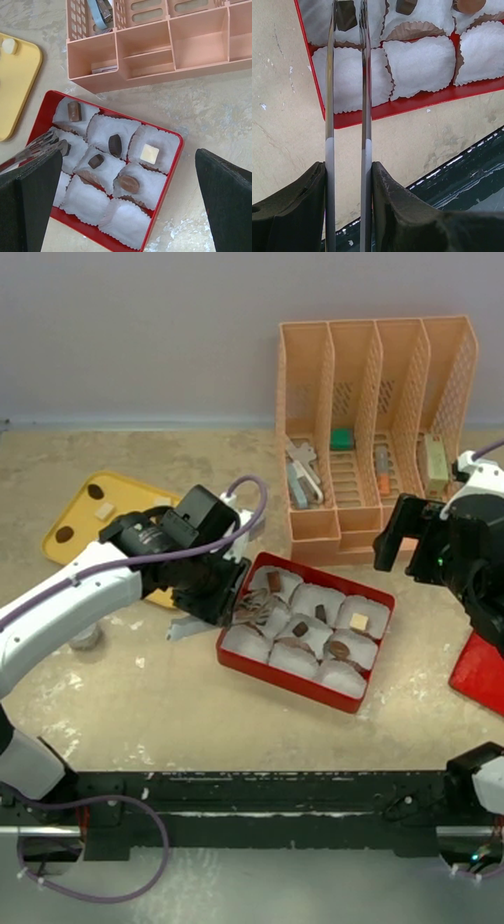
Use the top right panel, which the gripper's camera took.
my fingertips and the paper cup at (316, 21), less than 300 millimetres apart? Answer yes or no. -> Yes
For alignment with the chocolate at (346, 16), what lateral step should the arm take? -> 7 millimetres left
How far is the chocolate at (346, 16) from me, looking through this camera? -> 225 millimetres
